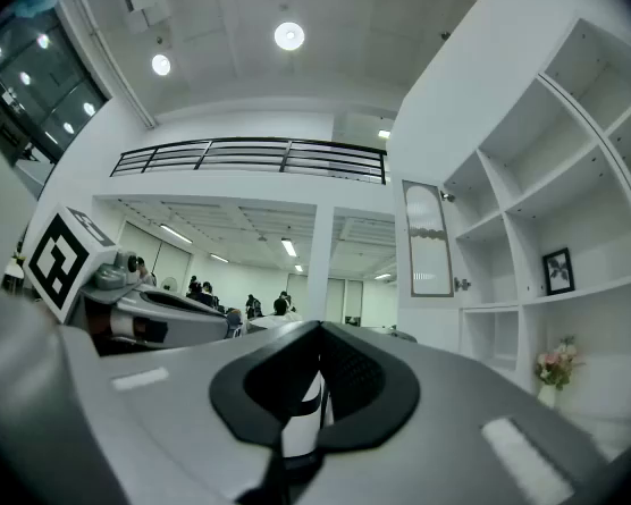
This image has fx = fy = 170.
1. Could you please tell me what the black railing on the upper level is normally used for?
Keeping people from falling off the edge.
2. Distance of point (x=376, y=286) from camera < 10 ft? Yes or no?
no
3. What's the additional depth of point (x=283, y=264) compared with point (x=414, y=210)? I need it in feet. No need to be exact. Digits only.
16
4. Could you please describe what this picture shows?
A wide-angle view from a gripper with dark jaws shows a bright white room with built-in shelves on the right, a railed upper level, and people in the background.
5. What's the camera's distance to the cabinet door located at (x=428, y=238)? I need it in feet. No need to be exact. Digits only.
2
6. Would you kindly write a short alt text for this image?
Fisheye view past a grey and black gripper into a white two-level interior with shelving.
